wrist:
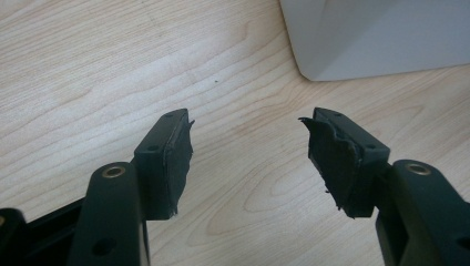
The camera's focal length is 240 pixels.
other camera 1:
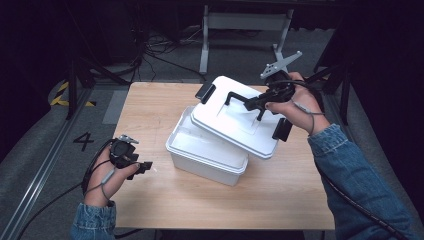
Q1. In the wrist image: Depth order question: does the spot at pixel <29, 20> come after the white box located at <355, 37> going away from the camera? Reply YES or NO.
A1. YES

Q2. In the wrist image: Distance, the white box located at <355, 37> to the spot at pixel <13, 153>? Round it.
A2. around 24 centimetres

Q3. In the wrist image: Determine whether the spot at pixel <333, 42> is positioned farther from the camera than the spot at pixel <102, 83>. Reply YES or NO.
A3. NO

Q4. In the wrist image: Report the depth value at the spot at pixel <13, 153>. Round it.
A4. around 16 centimetres

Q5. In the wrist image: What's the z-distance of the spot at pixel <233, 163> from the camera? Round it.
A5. around 18 centimetres

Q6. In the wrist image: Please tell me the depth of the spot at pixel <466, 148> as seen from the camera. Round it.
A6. around 21 centimetres

